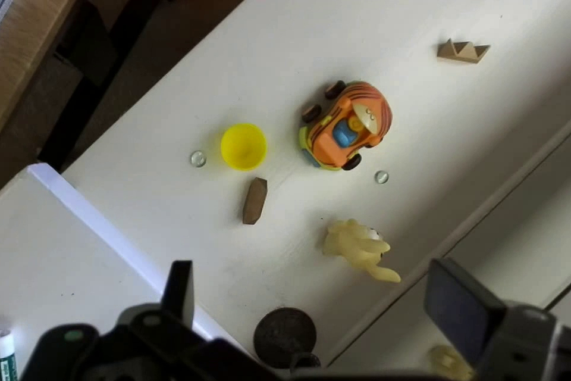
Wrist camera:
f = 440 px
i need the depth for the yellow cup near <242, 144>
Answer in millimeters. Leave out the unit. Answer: 593
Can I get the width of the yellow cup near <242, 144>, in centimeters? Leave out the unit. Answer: 6.2
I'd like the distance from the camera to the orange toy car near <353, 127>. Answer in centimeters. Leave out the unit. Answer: 58.7
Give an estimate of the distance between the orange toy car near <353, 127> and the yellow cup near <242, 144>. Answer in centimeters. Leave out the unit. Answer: 15.1
